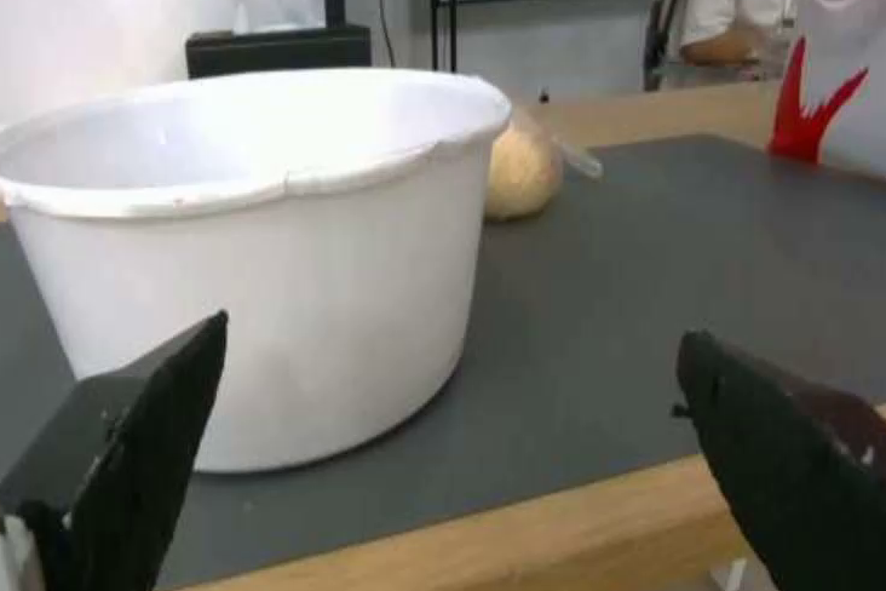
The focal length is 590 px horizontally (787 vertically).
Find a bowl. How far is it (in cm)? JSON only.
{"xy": [248, 251], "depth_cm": 19.2}
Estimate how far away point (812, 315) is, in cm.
33.0
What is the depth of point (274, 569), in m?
0.210
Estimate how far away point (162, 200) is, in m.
0.176
